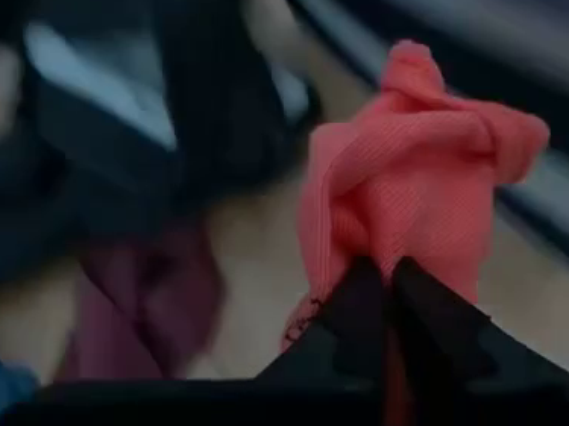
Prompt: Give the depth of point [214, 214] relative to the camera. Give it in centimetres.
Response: 41.6

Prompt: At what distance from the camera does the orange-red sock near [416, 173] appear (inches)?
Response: 4.1

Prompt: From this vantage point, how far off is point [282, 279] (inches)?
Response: 15.0

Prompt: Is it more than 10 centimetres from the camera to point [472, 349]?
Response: No.

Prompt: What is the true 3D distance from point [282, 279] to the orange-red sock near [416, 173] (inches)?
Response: 11.3

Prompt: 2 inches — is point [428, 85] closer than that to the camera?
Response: No.

